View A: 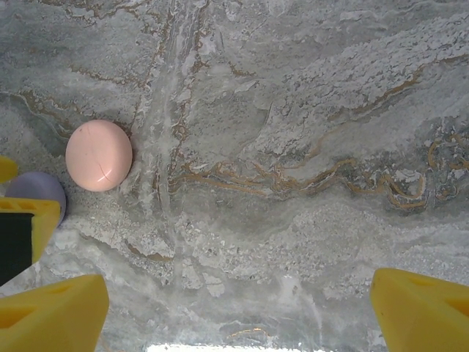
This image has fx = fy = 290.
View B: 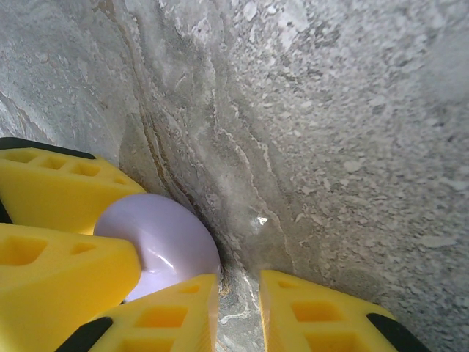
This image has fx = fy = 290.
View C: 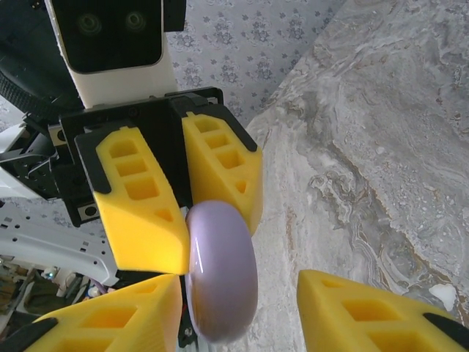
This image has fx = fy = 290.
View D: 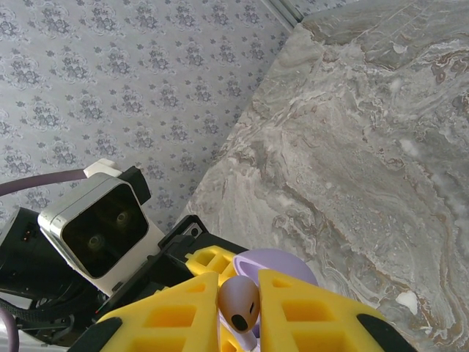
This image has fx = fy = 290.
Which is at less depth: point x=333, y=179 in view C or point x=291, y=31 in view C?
Point x=333, y=179 in view C is the nearer one.

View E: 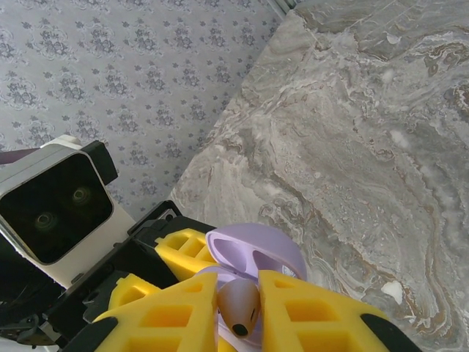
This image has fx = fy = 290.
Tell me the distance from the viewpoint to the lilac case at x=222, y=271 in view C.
Roughly 84 mm from the viewpoint.

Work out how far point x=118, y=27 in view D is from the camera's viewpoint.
About 597 mm from the camera.

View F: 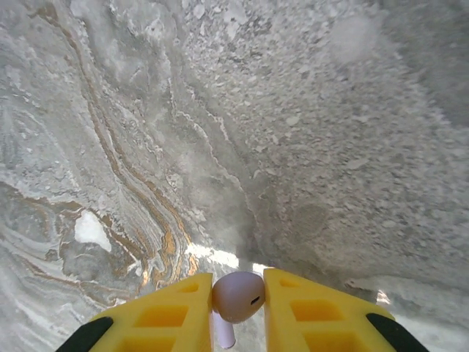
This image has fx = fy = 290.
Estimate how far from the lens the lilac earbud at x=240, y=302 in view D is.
It's 81 mm away.

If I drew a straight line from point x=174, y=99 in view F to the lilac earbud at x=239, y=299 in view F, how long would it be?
Looks like 69 mm.

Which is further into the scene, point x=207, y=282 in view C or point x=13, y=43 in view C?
That would be point x=13, y=43 in view C.

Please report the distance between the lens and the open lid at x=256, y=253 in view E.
Approximately 105 mm.

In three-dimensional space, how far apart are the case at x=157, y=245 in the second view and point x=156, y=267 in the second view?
Roughly 8 mm.

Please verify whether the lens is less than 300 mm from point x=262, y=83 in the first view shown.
Yes

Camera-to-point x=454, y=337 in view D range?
246 mm.

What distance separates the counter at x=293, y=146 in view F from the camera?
Its depth is about 90 mm.

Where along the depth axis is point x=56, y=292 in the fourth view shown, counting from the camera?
Close to 214 mm.

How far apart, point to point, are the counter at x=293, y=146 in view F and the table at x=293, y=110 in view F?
~11 mm

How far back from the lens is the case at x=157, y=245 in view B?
Somewhere near 86 mm.

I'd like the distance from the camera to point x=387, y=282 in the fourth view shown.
Roughly 304 mm.

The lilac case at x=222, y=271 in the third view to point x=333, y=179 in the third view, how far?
Close to 348 mm.

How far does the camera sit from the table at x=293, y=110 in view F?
Approximately 87 mm.

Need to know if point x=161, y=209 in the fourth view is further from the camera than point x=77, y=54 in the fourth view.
Yes

